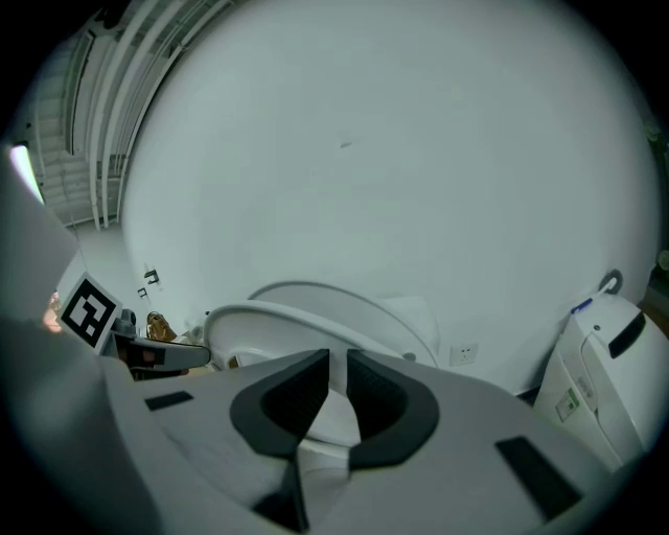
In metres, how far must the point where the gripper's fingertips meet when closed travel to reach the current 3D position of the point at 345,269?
0.284

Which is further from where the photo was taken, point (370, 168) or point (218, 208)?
point (218, 208)

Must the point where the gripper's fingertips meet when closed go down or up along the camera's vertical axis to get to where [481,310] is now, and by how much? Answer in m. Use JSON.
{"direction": "down", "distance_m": 0.052}

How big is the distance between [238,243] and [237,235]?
2.8cm

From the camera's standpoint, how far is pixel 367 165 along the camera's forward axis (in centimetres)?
30.0

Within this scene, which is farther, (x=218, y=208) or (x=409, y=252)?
(x=218, y=208)

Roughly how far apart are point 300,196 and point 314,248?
133 mm

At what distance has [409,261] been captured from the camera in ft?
1.097

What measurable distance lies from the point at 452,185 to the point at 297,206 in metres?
0.355

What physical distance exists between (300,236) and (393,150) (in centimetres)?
29.4

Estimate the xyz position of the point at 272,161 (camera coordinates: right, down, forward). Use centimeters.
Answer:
(-17.2, -28.8, 35.7)

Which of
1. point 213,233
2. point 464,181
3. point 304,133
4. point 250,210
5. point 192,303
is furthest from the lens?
point 192,303

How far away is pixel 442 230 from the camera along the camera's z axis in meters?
0.292

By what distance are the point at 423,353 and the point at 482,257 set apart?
29.1 cm

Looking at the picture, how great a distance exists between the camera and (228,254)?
496mm

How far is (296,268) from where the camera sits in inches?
16.87

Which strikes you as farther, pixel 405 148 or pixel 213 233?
pixel 213 233

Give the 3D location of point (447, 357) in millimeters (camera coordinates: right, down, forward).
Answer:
(327, 261, 372)

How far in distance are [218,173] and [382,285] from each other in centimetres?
62.5

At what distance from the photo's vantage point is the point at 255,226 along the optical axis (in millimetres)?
431

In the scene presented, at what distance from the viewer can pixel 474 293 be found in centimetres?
30.6

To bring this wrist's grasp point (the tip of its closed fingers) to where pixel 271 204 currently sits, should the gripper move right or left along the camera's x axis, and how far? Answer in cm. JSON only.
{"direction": "left", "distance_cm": 17.1}

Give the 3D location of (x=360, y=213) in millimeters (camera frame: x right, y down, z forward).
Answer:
(52, -123, 336)

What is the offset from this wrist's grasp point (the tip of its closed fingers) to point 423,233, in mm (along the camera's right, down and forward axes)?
(192, -129, 200)

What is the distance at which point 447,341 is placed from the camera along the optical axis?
0.361 meters

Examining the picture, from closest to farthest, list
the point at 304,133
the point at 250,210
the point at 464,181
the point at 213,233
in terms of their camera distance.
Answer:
the point at 464,181, the point at 304,133, the point at 250,210, the point at 213,233

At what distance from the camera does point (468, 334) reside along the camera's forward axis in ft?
1.105
